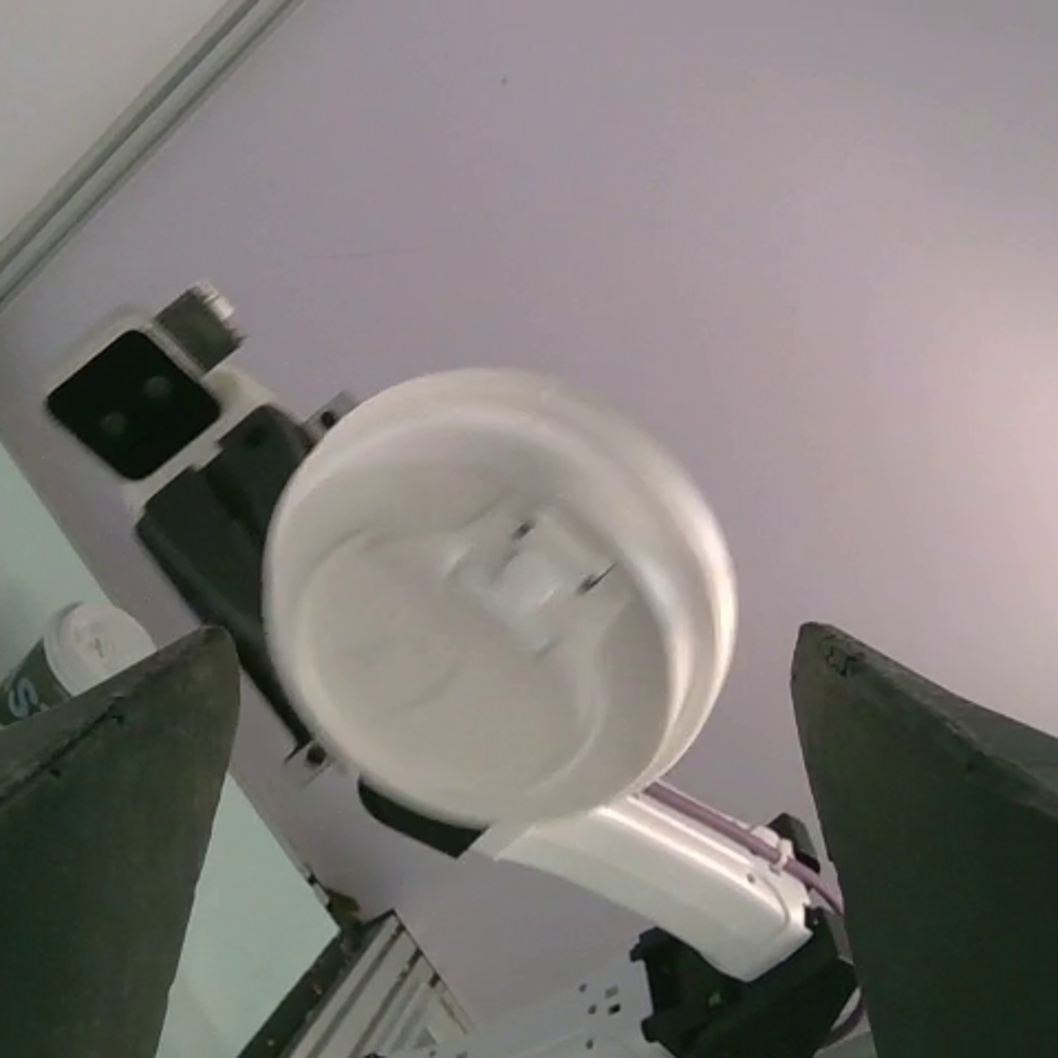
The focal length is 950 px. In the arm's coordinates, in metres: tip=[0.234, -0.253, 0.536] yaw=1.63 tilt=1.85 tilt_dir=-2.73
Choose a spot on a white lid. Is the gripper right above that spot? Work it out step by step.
White lid: pixel (501, 607)
Spot straight below the gripper: left of the picture
Error right in the picture ~ 0.001 m
Error up in the picture ~ 0.016 m
Picture right, in the arm's axes = (cos(yaw), sin(yaw)) = (cos(1.63), sin(1.63)) = (-0.059, 0.998)
Picture up, in the arm's axes = (-sin(yaw), cos(yaw)) = (-0.998, -0.059)
Move = error right * picture right + error up * picture up = 0.001 * (-0.059, 0.998) + 0.016 * (-0.998, -0.059) = (-0.016, 0.000) m
New position = tip + move = (0.234, -0.253) + (-0.016, 0.000) = (0.218, -0.253) m
Distance to move = sqrt((-0.016)**2 + 0.000**2) = 0.016 m
Lined up (within 0.02 m)? 0.016 < 0.02, so yes
